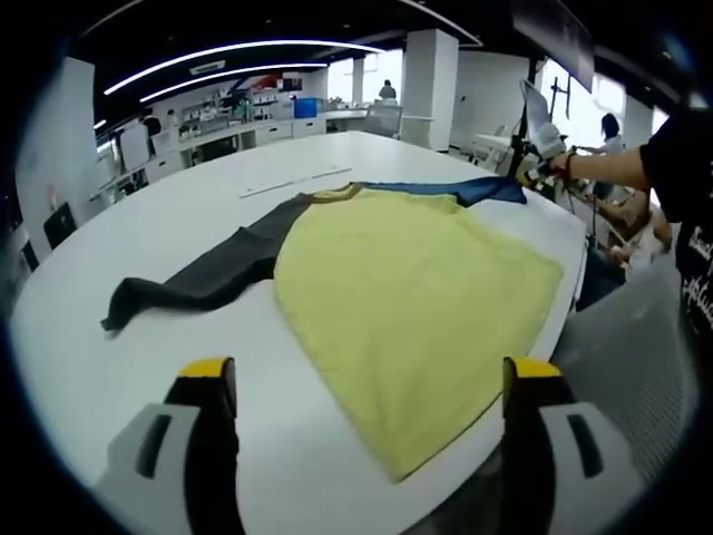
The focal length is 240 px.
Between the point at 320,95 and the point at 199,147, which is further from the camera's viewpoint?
the point at 320,95

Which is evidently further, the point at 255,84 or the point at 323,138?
the point at 255,84

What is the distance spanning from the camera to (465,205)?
0.44m

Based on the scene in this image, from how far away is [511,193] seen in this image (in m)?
0.51

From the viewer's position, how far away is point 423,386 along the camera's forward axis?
17.0cm

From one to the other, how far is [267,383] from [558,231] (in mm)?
603

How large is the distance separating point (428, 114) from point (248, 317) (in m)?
4.58

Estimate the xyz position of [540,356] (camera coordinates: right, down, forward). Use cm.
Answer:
(18.5, 10.0, 18.3)

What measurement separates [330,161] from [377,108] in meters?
2.36

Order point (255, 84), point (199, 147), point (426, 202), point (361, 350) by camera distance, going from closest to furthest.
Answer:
1. point (361, 350)
2. point (426, 202)
3. point (199, 147)
4. point (255, 84)

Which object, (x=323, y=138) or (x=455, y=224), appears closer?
(x=455, y=224)

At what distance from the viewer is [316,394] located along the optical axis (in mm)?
164

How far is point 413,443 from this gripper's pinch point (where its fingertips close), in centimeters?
9.1

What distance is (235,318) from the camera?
0.22 metres

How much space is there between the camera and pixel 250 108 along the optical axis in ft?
13.61

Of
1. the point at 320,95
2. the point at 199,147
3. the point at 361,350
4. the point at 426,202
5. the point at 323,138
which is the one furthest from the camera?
the point at 320,95

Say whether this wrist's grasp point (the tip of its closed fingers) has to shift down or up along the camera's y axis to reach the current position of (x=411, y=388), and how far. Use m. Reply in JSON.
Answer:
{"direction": "down", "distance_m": 0.052}

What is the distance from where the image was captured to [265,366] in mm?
179

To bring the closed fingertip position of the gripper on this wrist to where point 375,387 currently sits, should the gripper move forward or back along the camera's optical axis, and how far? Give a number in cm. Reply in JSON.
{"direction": "forward", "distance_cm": 4.6}

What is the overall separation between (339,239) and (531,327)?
0.28m

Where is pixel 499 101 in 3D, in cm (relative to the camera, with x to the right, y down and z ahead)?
(266.5, -320.0, 331.8)

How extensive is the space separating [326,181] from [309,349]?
1.375 ft

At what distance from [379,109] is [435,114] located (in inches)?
73.32

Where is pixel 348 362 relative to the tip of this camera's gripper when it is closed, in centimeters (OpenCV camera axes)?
(-1.3, 3.5, 6.2)

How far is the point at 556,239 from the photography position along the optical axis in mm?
374

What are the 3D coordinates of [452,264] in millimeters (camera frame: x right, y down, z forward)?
(113, 4, 294)

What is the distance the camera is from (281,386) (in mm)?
166
